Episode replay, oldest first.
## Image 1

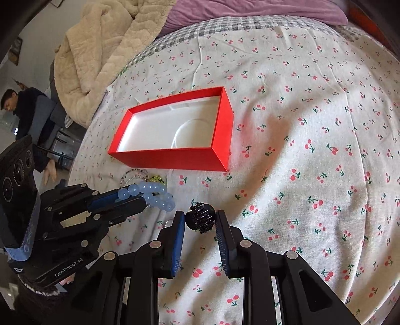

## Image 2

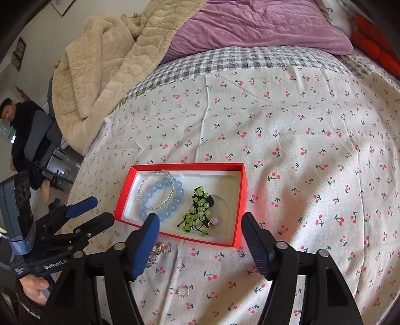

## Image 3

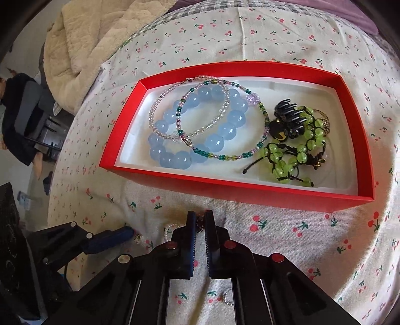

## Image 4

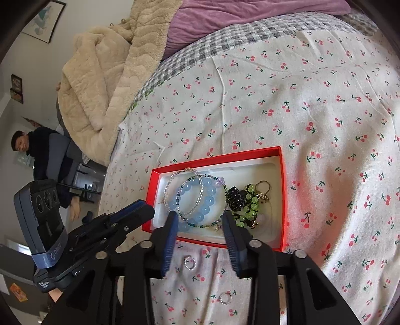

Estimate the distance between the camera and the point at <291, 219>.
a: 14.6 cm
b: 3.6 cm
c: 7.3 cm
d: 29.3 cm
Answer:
a
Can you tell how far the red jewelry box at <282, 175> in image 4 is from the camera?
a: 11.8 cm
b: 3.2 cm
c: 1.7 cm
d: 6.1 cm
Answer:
a
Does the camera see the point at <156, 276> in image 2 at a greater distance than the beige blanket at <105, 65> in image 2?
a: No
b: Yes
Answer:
a
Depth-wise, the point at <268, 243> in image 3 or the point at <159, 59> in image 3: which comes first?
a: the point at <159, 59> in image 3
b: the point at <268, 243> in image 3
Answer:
b
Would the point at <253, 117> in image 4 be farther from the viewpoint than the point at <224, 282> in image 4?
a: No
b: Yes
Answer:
b
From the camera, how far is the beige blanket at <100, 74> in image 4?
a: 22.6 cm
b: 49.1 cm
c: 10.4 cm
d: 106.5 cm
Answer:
b
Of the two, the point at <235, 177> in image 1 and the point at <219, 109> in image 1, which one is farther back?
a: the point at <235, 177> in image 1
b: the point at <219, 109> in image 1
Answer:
a
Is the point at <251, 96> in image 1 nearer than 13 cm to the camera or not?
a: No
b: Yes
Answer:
a
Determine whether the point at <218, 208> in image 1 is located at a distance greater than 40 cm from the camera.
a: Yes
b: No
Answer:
b
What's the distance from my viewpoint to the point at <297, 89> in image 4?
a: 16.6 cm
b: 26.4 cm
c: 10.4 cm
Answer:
a
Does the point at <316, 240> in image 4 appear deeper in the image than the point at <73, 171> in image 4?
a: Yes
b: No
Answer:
b
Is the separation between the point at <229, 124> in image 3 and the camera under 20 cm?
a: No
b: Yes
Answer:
b
